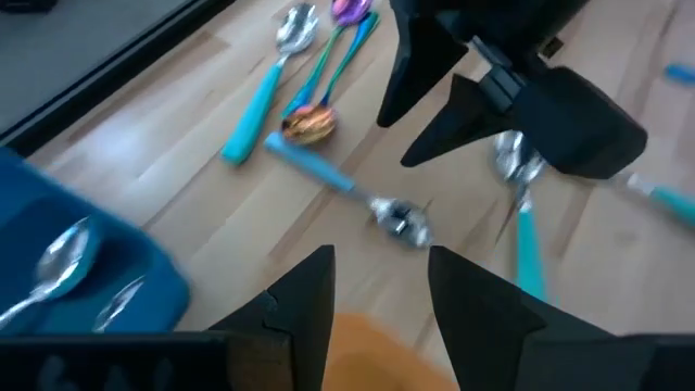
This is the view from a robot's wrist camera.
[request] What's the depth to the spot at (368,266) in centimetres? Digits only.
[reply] 24.8
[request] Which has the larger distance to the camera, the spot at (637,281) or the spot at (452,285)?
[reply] spot at (637,281)
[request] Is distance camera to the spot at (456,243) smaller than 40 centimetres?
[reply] yes
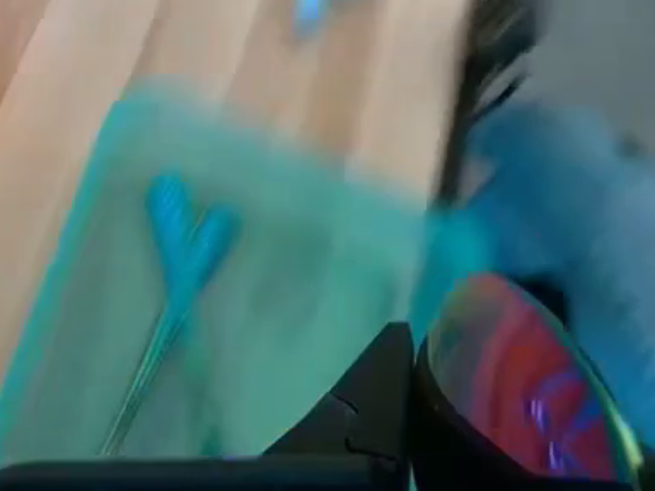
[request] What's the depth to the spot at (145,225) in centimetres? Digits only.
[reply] 27.8
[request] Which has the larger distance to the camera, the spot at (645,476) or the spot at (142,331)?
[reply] spot at (142,331)
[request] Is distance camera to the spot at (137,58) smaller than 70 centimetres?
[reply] yes
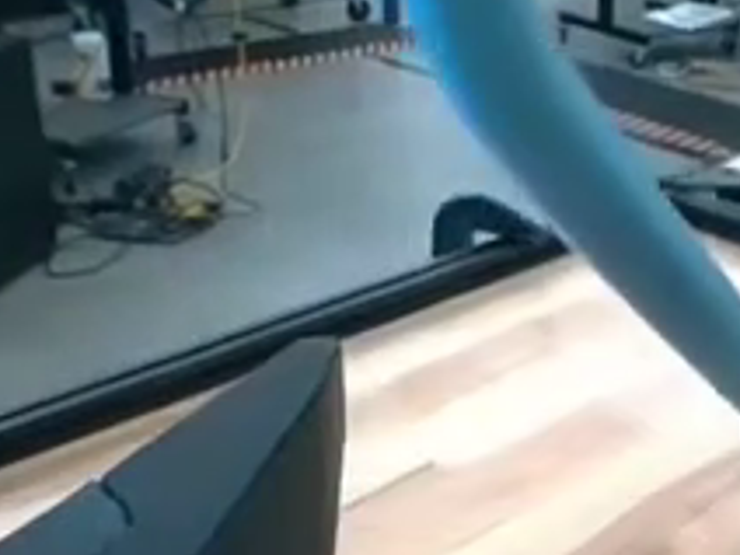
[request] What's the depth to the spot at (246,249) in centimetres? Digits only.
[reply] 290.7
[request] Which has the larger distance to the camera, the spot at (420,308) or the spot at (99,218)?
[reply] spot at (99,218)
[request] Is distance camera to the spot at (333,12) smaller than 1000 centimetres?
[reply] yes
